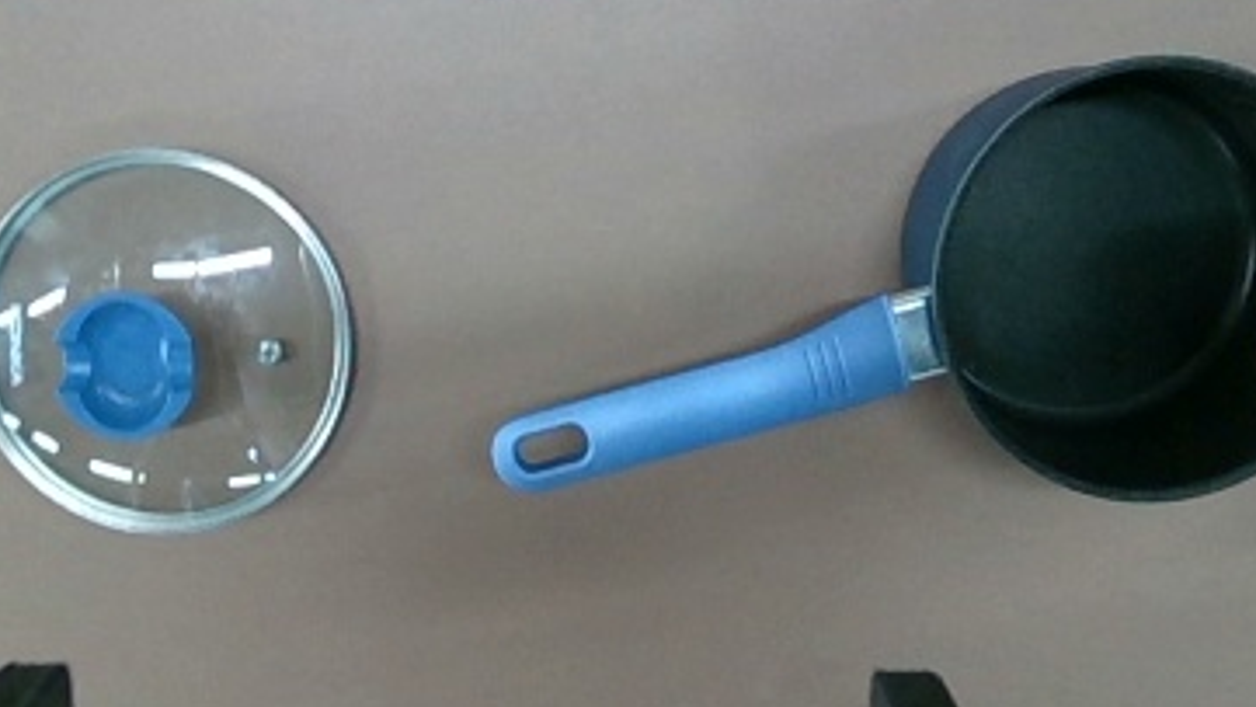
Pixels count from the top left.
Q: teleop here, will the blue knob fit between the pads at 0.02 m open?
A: No
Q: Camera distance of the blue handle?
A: Roughly 0.506 m from the viewpoint.
